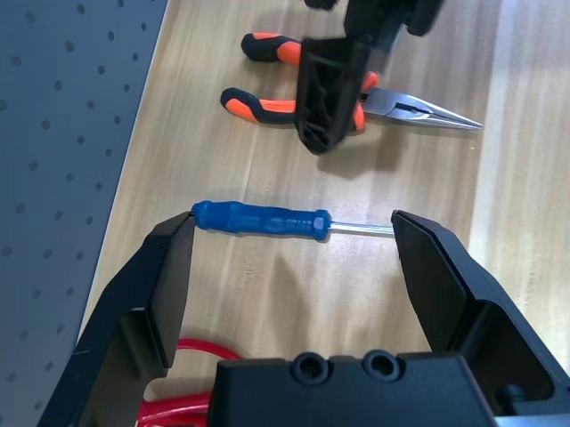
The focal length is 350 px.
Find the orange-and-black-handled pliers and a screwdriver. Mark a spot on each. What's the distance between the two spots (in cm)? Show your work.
Orange-and-black-handled pliers: at (260, 46), depth: about 22.8 cm
Screwdriver: at (230, 217), depth: about 21.4 cm
Difference across the image: about 11.2 cm
Depth difference = 22.8 - 21.4 = 1.4 cm
Total distance = sqrt(difference across the image^2 + depth difference^2) = sqrt(11.2^2 + 1.4^2) = 11.3 cm
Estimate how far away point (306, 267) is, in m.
0.213
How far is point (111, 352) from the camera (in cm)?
7.2
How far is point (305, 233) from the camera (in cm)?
20.8
